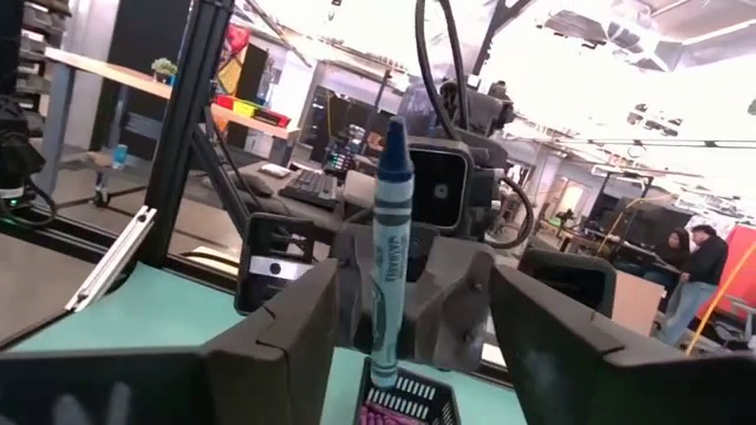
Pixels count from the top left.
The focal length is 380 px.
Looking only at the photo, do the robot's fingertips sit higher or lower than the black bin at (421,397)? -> higher
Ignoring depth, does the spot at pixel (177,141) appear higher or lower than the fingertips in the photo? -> higher
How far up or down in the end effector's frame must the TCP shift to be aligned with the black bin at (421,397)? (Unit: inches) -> down 12.2
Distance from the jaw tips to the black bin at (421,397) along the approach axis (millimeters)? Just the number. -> 255
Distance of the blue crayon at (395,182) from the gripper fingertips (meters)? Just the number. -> 0.030
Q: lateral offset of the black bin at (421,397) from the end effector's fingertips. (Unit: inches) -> right 1.3
